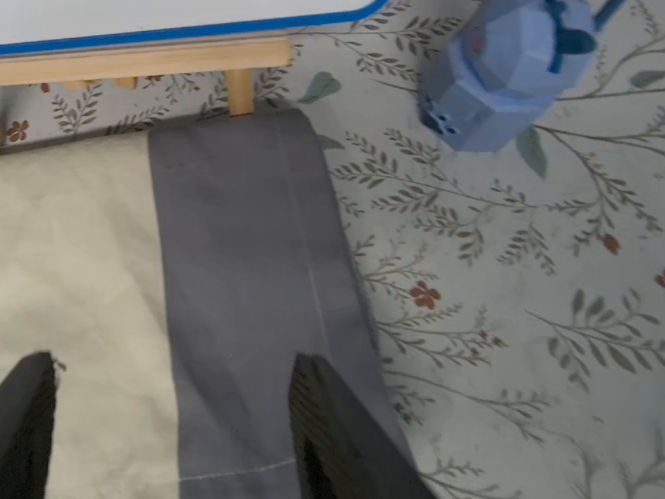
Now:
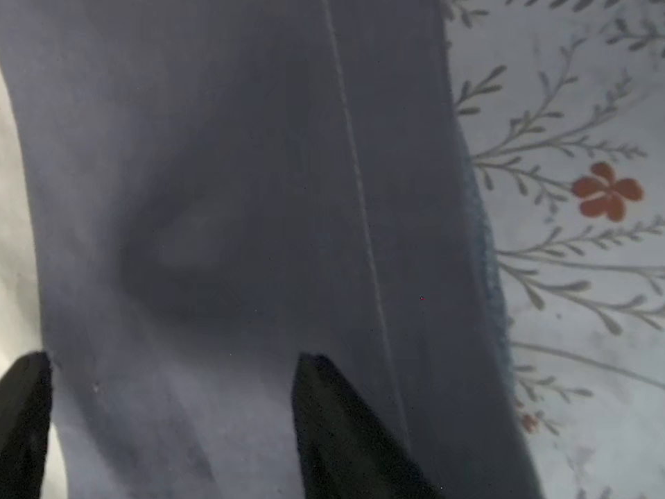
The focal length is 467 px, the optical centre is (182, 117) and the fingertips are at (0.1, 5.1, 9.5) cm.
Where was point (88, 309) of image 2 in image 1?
[190, 329]
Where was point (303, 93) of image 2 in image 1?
[285, 233]
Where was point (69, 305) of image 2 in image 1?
[181, 326]
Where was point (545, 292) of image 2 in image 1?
[405, 344]
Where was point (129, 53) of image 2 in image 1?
[215, 212]
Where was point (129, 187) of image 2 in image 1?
[211, 272]
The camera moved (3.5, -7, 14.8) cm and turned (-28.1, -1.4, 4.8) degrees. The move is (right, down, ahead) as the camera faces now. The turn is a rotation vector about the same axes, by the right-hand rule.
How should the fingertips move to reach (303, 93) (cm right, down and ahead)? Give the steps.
In image 1: (285, 233)
Lens distortion: small, but non-square pixels can throw off triangulation
Depth by eye ~ 10.7 cm
Right of the camera = (x - centre x) * depth / focal length = (303 - 182) * 10.7 / 467 = 2.8 cm
Down from the camera = (y - centre y) * depth / focal length = (93 - 117) * 10.7 / 467 = -0.5 cm
From the fingertips = (right, down, depth) - fingertips = (2.8, -0.5, 10.7) - (0.1, 5.1, 9.5) = (2.7, -5.6, 1.2) cm
Between the fingers? no
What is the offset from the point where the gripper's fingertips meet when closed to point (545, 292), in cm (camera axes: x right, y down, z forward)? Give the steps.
In image 1: (405, 344)
Lens distortion: small, but non-square pixels can throw off triangulation
Depth by eye ~ 12.2 cm
Right of the camera ~ 9.5 cm
Down from the camera ~ 4.3 cm
From the fingertips = (right, down, depth) - fingertips = (9.5, 4.3, 12.2) - (0.1, 5.1, 9.5) = (9.4, -0.8, 2.7) cm
Between the fingers? no
